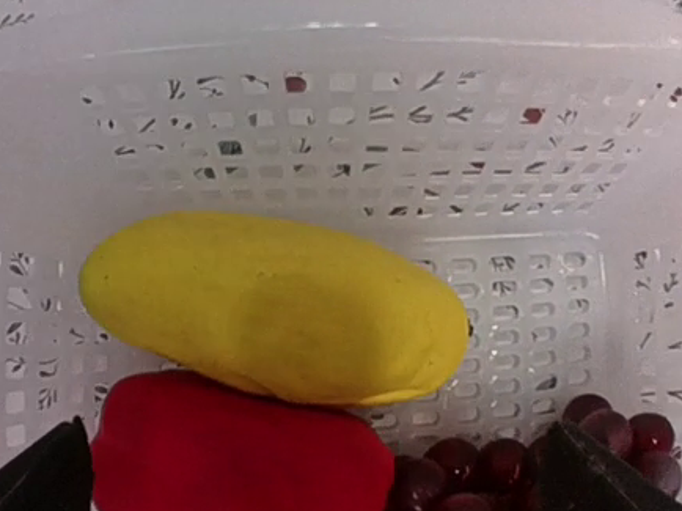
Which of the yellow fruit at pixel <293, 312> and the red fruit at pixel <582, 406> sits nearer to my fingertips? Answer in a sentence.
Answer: It's the yellow fruit.
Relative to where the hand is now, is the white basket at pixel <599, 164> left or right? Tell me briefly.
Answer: Right for the white basket.
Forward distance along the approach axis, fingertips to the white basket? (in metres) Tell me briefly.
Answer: Around 0.08m forward.
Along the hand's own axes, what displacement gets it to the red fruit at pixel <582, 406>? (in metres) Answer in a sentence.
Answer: Shift 0.10m right, 0.06m down and 0.06m forward.
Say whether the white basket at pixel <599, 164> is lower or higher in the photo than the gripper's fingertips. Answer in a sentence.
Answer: The white basket at pixel <599, 164> is higher in the photo.
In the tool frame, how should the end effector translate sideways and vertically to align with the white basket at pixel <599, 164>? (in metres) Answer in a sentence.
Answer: Move 0.09m right and 0.03m up.
